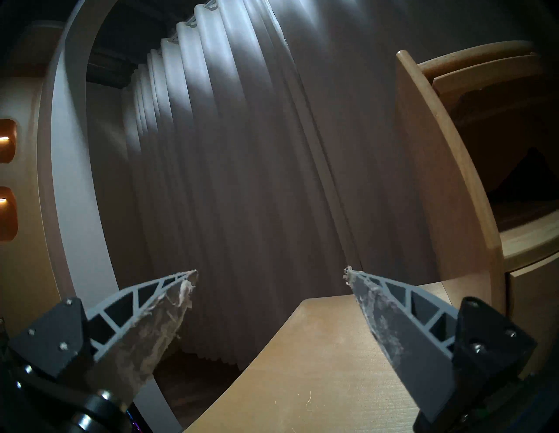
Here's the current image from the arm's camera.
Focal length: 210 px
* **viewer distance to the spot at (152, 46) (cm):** 195.5
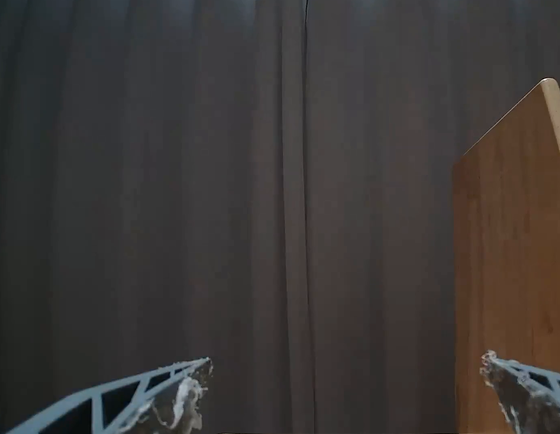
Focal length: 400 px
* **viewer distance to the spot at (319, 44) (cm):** 118.3
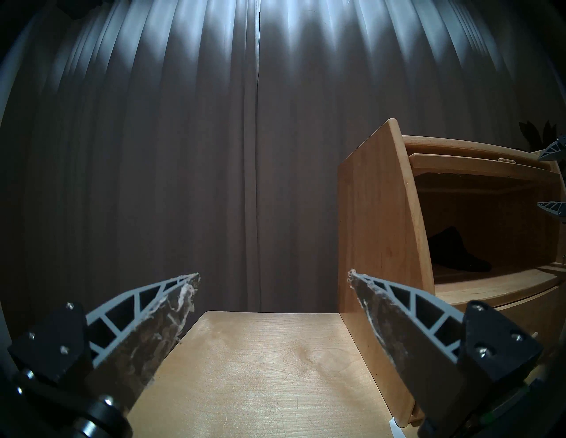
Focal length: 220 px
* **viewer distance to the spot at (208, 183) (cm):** 109.6
